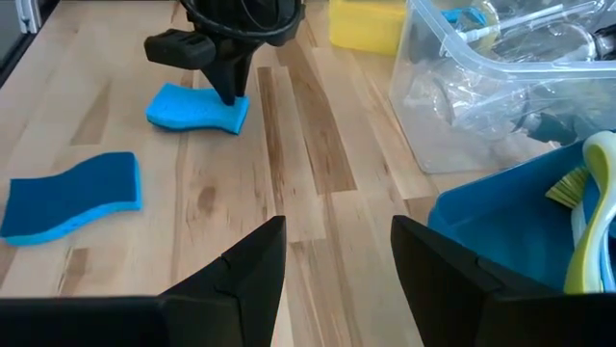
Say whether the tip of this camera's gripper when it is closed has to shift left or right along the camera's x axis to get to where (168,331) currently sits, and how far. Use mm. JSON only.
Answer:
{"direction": "left", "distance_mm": 27}

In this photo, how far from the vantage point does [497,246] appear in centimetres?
29.9

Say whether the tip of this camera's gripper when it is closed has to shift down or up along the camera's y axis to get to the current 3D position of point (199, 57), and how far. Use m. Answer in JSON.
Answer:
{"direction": "up", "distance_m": 0.124}

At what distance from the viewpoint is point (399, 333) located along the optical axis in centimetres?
24.6

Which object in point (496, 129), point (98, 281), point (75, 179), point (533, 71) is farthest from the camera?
point (496, 129)

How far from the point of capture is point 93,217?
0.922ft

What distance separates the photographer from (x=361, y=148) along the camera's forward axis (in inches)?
14.52

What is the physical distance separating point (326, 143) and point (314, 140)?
0.60 inches

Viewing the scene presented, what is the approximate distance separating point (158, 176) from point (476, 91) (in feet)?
1.08

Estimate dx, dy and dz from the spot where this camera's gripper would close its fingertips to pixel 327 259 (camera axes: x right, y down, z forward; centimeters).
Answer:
(0.2, 5.8, 17.1)

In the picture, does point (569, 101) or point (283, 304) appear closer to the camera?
point (283, 304)

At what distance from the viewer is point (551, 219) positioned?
32.4 centimetres

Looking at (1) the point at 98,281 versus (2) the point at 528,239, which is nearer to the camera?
(1) the point at 98,281

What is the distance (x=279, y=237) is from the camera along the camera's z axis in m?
0.09

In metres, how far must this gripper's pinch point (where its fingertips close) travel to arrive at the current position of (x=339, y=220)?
0.20

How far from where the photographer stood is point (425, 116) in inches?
15.96

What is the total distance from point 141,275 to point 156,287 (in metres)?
0.02

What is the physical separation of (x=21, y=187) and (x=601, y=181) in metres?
0.53

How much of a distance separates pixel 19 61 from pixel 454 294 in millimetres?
581

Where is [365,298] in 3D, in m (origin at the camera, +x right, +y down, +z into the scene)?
(0.043, 0.104, 0.262)

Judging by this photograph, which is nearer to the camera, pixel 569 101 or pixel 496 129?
pixel 569 101

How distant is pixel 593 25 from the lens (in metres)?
0.33

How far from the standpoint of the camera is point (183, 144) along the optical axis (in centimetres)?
35.1

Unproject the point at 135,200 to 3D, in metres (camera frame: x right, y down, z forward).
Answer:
(-0.165, 0.024, 0.287)

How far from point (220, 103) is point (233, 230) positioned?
0.535ft

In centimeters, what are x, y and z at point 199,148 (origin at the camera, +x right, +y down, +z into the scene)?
(-12.8, -2.8, 34.9)

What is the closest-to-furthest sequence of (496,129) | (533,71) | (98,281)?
(533,71)
(98,281)
(496,129)
